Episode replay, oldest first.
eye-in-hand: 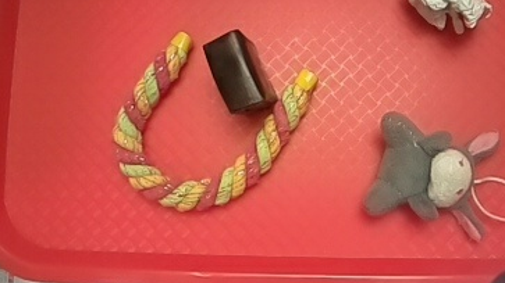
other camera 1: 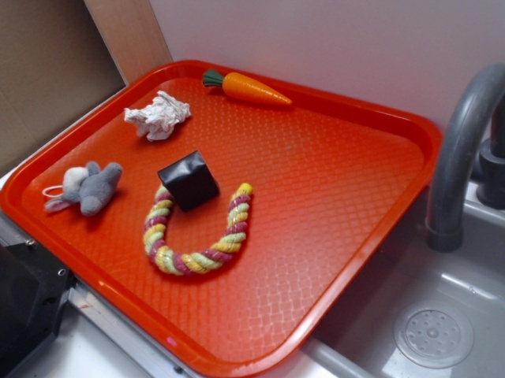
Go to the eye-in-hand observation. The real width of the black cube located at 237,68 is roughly 2.6cm.
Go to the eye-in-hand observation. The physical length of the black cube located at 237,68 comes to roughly 4.5cm.
